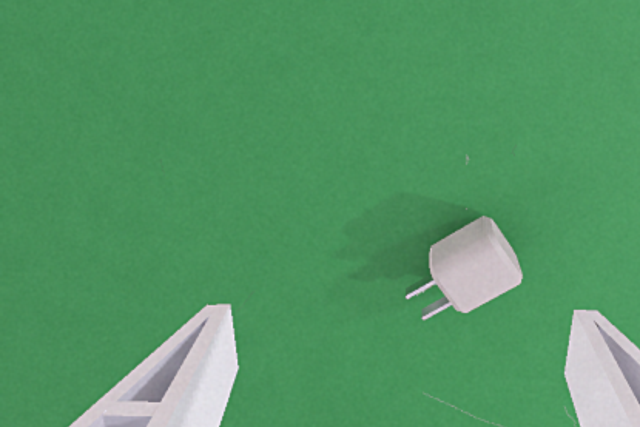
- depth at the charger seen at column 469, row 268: 23.5 cm
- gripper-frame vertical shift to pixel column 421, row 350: 12.2 cm down
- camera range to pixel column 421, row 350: 28.2 cm
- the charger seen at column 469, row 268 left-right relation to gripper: right
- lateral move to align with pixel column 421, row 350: 1.0 cm right
